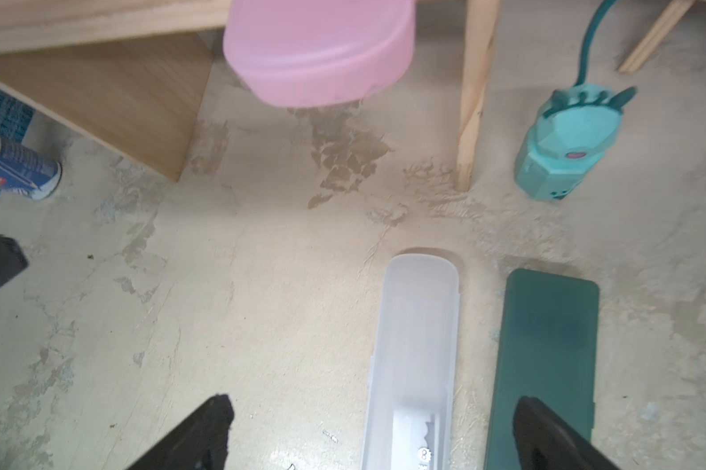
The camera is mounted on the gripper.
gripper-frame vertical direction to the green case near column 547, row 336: down
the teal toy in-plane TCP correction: right by 6 inches and up by 2 inches
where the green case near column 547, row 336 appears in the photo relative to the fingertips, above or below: above
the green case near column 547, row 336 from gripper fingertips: 9 inches
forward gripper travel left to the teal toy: 7 inches
